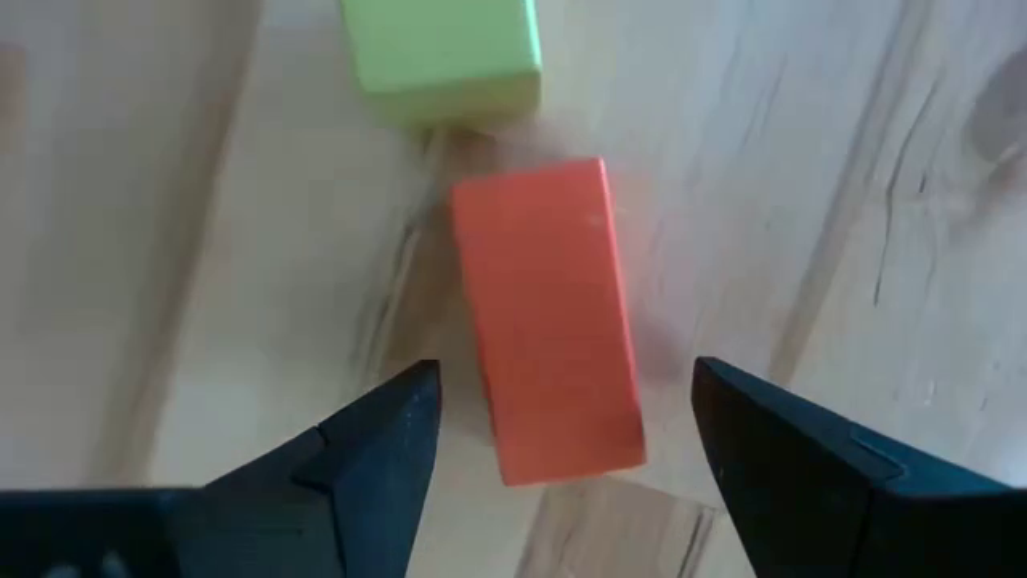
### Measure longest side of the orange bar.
5.9cm.

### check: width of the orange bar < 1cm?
No.

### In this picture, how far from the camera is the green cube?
8.0cm.

